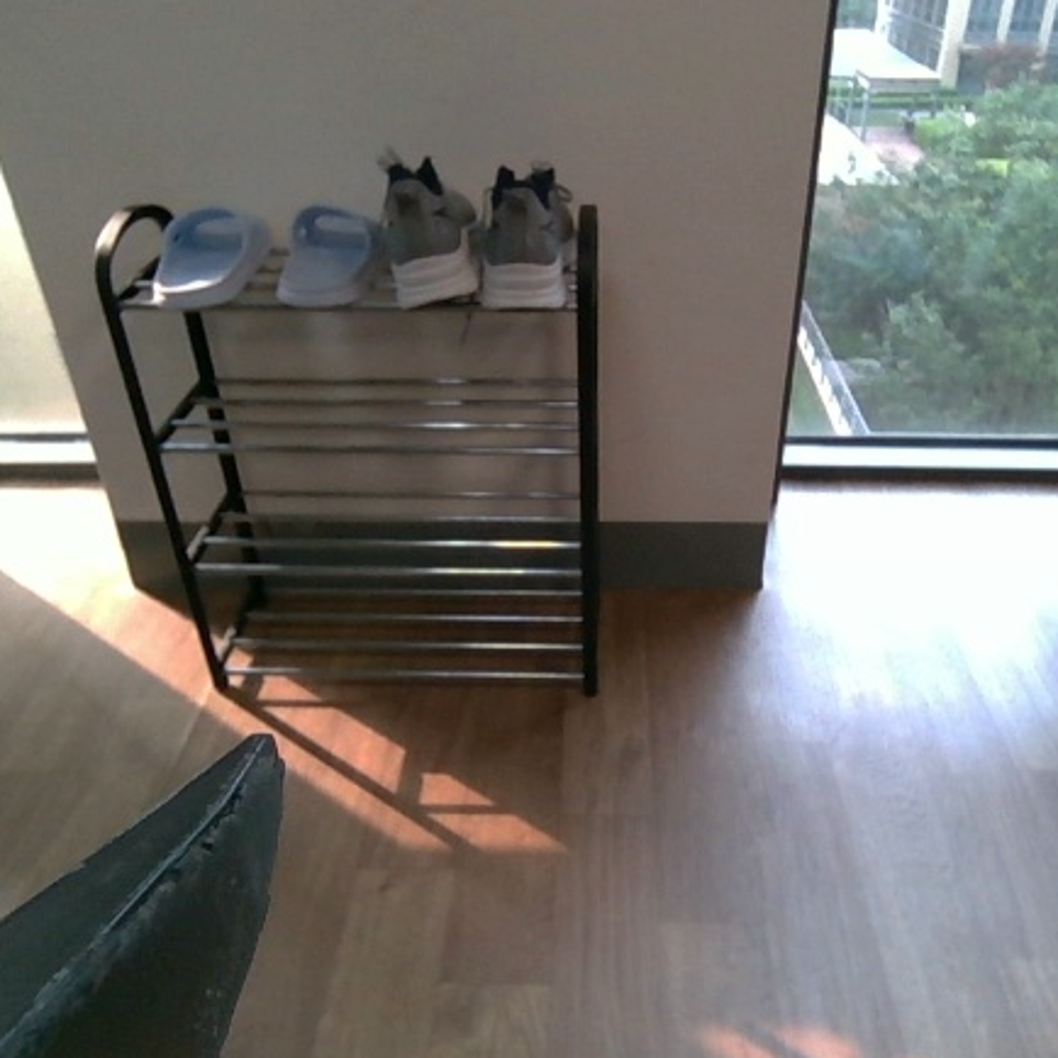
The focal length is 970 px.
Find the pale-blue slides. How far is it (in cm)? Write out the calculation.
Pixel: (205, 257)
Edge pixels: (161, 251), (255, 275)
Span in the image = √((255 - 161)² + (275 - 251)²) = 97 px
Physical span ≈ 9.8 cm
Depth = focal length × physical span / span in the image = 970 × 9.8 / 97 = 98.0 cm
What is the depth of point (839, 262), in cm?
152.9
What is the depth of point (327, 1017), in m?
0.871
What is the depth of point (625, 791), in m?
1.091
